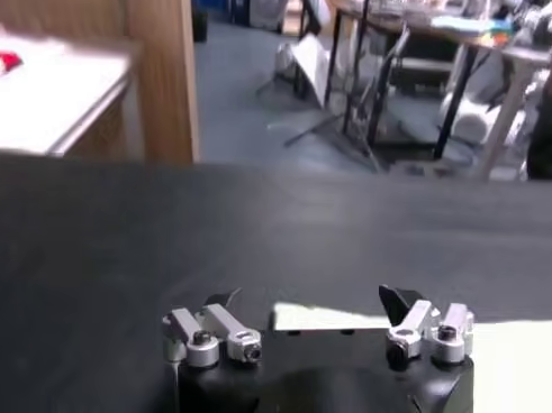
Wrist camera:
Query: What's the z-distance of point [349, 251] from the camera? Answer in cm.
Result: 30.9 centimeters
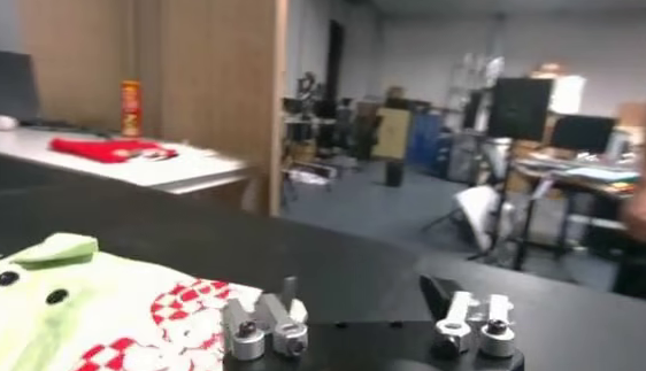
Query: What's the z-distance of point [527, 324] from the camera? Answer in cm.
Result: 34.6 centimeters
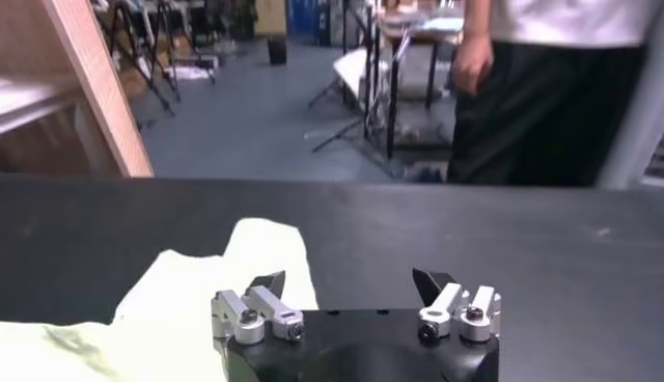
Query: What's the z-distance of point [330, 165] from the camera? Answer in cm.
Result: 219.4 centimeters
